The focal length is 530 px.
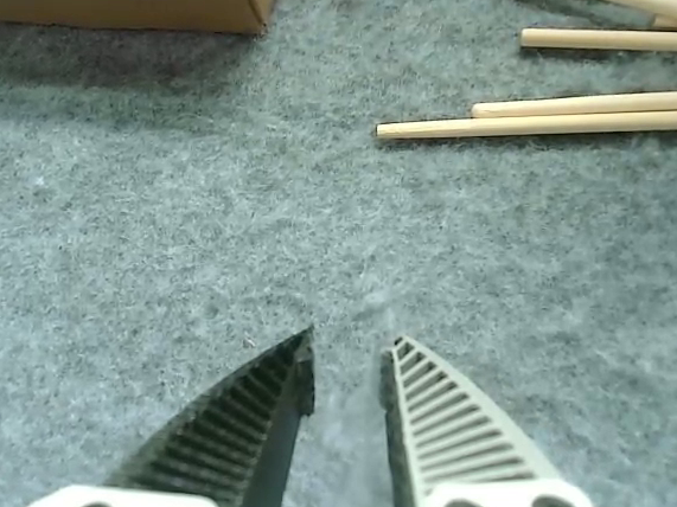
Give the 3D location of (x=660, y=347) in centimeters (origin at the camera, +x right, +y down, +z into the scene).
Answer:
(8.8, 2.6, 14.6)

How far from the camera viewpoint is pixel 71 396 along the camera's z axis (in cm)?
17.1

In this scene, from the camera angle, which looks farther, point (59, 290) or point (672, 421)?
point (59, 290)

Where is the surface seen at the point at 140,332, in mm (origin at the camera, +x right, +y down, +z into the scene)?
(-64, 25, 173)

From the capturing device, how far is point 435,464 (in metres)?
0.079

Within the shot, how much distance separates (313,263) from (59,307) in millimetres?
88

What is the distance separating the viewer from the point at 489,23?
185mm

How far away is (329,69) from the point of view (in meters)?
0.190

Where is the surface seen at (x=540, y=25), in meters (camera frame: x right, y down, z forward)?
(0.068, -0.076, 0.181)

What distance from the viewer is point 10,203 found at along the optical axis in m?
0.196

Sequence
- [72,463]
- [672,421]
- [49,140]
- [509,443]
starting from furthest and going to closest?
[49,140]
[72,463]
[672,421]
[509,443]

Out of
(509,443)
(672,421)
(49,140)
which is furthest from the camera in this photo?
(49,140)

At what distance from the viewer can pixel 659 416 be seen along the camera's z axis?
14.2 centimetres

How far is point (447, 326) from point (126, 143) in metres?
0.131

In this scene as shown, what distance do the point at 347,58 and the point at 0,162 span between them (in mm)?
136

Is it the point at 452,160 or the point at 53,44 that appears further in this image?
the point at 53,44

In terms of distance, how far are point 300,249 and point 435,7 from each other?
98 mm

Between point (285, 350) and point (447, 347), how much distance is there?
0.176 ft

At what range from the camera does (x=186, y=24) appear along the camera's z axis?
20.0cm

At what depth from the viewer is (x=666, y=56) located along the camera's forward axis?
17.0 cm

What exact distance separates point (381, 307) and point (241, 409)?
69 millimetres

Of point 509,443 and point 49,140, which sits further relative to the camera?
point 49,140

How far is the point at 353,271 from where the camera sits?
0.547 ft
